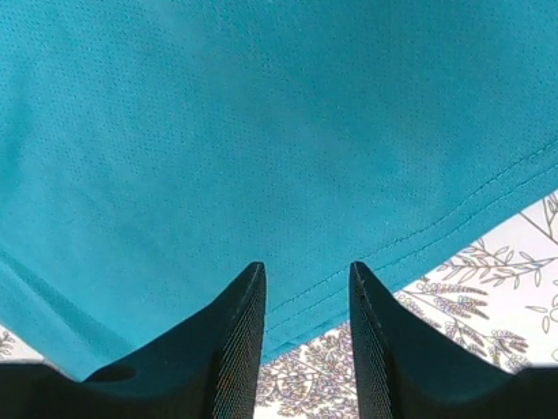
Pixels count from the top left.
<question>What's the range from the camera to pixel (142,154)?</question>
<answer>19.4 cm</answer>
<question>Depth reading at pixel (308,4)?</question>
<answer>15.8 cm</answer>
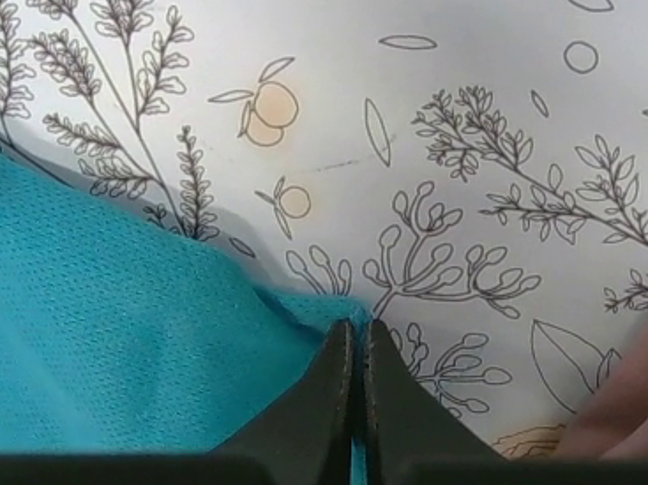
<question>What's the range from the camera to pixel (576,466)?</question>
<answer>3.3 cm</answer>
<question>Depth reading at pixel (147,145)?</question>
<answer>15.0 cm</answer>
